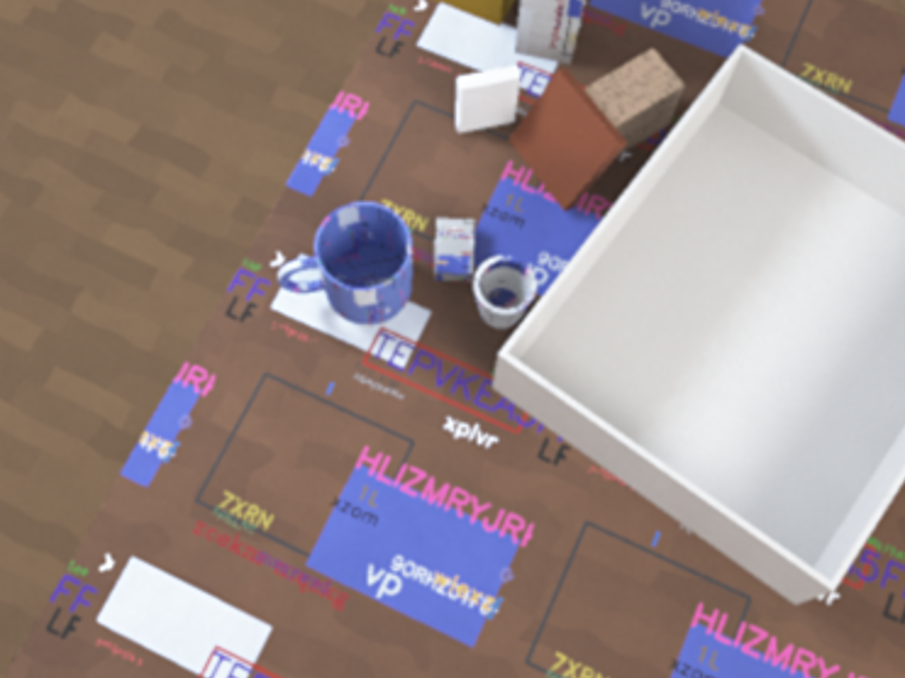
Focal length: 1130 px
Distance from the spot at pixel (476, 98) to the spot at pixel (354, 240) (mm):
164
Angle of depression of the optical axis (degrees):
70
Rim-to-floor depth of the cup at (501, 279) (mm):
50
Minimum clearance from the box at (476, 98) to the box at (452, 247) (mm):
95
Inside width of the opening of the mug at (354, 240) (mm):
74
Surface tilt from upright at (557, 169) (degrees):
32
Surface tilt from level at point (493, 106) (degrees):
90
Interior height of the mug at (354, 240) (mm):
81
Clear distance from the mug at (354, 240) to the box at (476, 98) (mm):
132
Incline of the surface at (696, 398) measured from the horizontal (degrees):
0
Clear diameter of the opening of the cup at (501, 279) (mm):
44
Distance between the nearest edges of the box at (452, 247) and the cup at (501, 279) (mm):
14
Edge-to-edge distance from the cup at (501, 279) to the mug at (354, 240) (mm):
53
